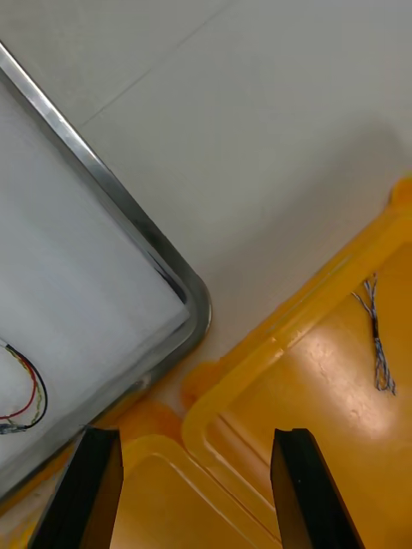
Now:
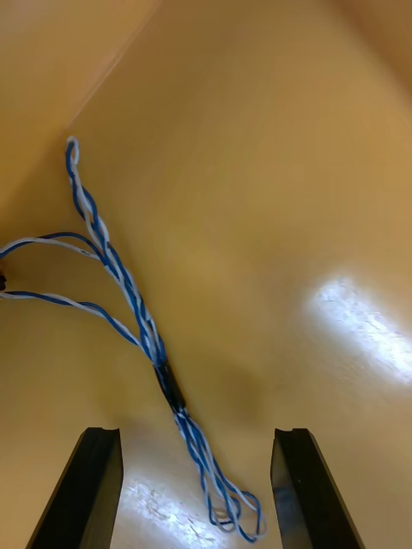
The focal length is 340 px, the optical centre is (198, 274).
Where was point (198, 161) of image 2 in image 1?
[397, 253]
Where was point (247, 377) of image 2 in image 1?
[399, 330]
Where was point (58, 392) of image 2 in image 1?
[337, 328]
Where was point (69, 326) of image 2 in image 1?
[347, 303]
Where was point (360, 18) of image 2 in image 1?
out of view
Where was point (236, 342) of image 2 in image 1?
[398, 316]
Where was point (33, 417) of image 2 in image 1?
[325, 337]
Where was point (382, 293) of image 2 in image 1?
out of view
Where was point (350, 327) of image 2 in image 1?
out of view
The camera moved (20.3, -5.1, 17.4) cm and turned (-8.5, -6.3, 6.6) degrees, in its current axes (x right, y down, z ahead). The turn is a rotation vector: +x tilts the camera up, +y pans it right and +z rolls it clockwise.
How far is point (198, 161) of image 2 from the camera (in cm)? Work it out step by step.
In image 1: (397, 253)
Lens distortion: small
Without the rotation = (397, 253) rotated by (8.5, 6.3, -6.6) degrees = (450, 170)
Disparity in x = 450 - 198 = 252 px
Pixels from centre = 450 - 198 = 252 px
Depth = (focal length * move right - pixels from centre * move ahead) / disparity = (340 * 20.3 - 252 * 17.4) / 252 = (6902 - 4384.8) / 252 = 2517.2 / 252 = 10.0 cm
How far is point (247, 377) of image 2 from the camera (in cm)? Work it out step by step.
In image 1: (399, 330)
Lens distortion: small
Without the rotation = (399, 330) rotated by (8.5, 6.3, -6.6) degrees = (454, 254)
Disparity in x = 454 - 247 = 207 px
Pixels from centre = 454 - 198 = 256 px
Depth = (focal length * move right - pixels from centre * move ahead) / disparity = (340 * 20.3 - 256 * 17.4) / 207 = (6902 - 4454.4) / 207 = 2447.6 / 207 = 11.8 cm
